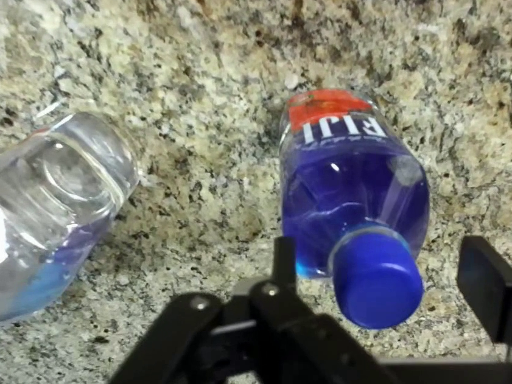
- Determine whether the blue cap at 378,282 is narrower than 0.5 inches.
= Nope.
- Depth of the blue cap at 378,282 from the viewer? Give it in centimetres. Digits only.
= 14.7
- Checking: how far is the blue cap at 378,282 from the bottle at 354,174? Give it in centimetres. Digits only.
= 5.0
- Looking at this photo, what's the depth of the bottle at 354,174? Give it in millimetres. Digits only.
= 179
